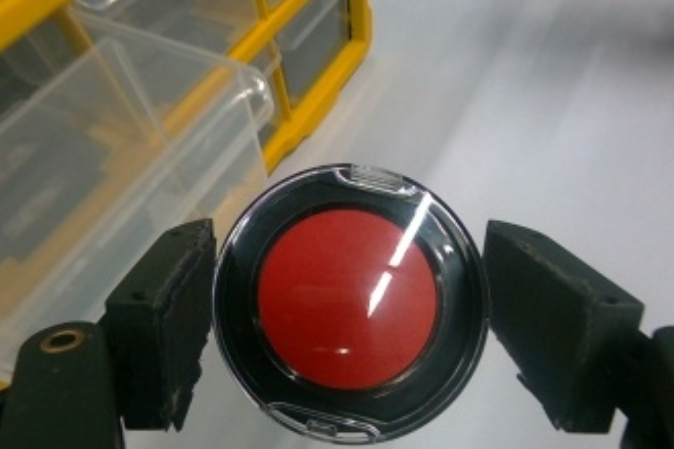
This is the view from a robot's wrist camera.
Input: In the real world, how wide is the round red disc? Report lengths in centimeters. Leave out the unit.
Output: 3.3
